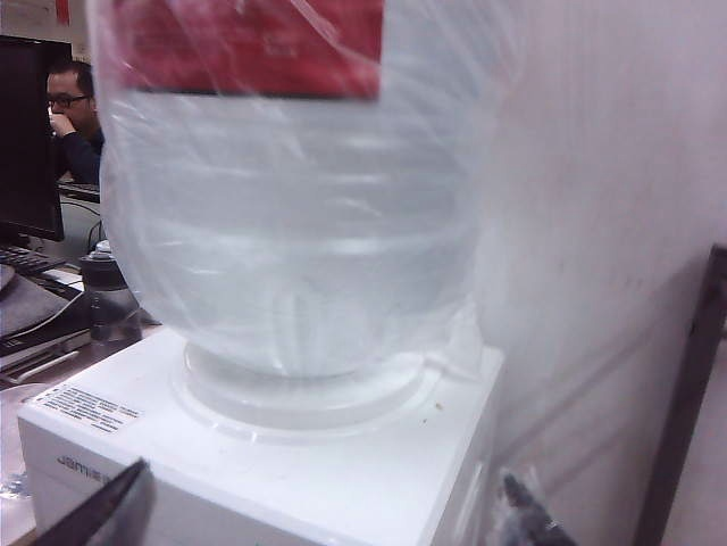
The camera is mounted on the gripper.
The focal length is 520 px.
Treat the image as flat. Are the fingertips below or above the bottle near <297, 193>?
below
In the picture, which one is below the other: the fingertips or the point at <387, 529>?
the point at <387, 529>
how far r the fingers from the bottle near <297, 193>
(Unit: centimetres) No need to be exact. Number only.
19
